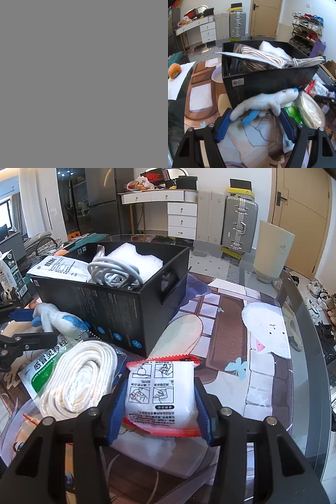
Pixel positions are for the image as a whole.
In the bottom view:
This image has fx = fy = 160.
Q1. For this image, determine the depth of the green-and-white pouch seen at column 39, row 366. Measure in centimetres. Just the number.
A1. 13.0

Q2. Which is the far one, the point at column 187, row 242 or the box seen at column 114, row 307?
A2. point at column 187, row 242

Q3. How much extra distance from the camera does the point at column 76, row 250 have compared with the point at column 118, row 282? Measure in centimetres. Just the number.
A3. 7.9

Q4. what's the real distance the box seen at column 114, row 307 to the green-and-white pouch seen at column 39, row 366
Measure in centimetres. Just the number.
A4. 11.5

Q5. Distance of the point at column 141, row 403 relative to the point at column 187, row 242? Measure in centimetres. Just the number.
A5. 51.1

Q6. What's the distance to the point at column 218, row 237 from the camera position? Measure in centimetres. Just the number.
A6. 149.3

